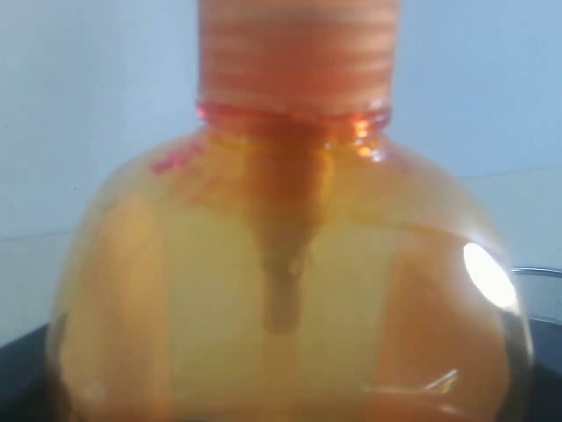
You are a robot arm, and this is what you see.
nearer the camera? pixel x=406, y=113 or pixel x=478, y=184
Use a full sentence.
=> Between pixel x=478, y=184 and pixel x=406, y=113, the nearer to the camera turns out to be pixel x=406, y=113.
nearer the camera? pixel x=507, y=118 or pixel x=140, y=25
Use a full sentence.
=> Between pixel x=140, y=25 and pixel x=507, y=118, the nearer to the camera turns out to be pixel x=140, y=25.
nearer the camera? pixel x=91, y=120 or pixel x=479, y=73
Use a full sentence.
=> Between pixel x=479, y=73 and pixel x=91, y=120, the nearer to the camera turns out to be pixel x=91, y=120.
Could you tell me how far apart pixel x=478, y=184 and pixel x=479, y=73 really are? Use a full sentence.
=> The vector from pixel x=478, y=184 to pixel x=479, y=73 has a length of 15.5 centimetres.
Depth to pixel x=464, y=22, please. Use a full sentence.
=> Looking through the camera, pixel x=464, y=22 is about 47.9 centimetres away.
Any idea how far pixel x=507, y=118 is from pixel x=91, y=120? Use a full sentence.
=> Pixel x=507, y=118 and pixel x=91, y=120 are 50.2 centimetres apart.
